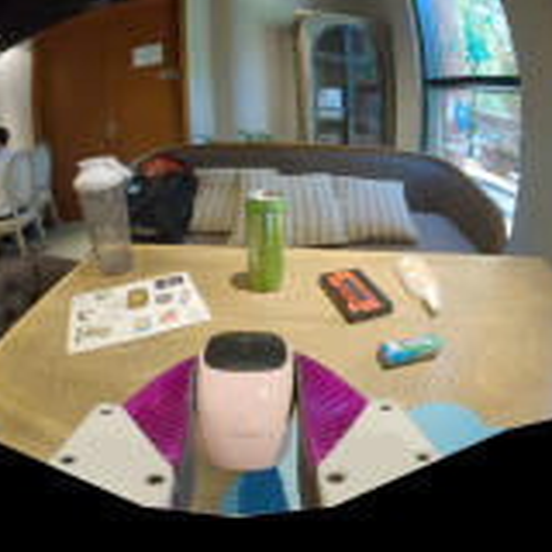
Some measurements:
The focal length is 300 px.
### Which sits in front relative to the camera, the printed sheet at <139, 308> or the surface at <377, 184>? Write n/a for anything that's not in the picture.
The printed sheet at <139, 308>

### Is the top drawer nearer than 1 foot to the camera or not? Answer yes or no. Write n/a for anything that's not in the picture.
n/a

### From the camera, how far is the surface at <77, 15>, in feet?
5.8 feet

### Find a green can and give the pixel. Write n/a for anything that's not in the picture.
<263, 239>

